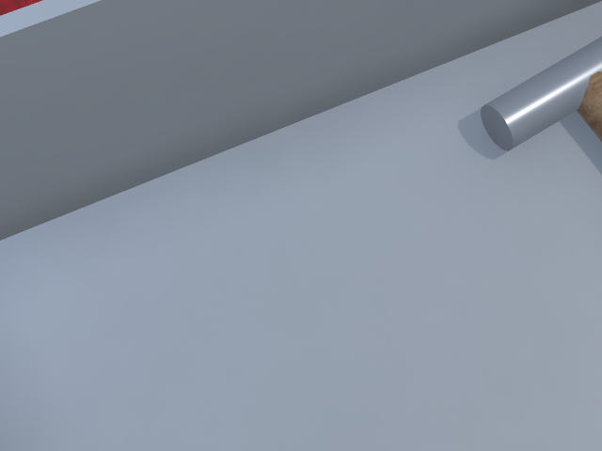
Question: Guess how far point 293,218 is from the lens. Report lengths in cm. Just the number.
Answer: 53.8

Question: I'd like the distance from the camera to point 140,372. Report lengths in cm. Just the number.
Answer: 50.8

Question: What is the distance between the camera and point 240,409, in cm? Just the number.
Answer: 50.3

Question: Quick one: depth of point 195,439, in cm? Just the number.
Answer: 49.7

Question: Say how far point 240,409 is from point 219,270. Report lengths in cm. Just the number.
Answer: 7.0

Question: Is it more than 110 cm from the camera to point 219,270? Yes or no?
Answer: No

